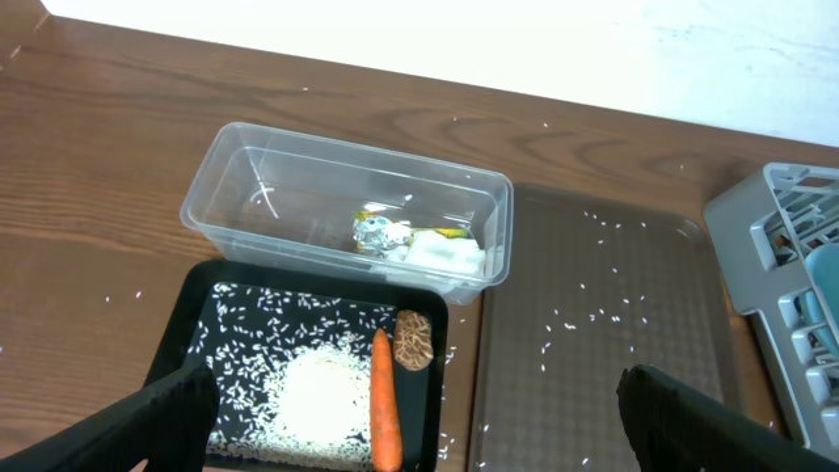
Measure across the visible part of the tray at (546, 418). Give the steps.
Physical size ≈ 30.0 cm
Opposite edges: (483, 326), (728, 350)
Size in pixels = √((728 − 483)² + (350 − 326)²) = 246 px
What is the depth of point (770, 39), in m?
0.554
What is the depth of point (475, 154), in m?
0.603
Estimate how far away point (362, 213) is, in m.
0.517
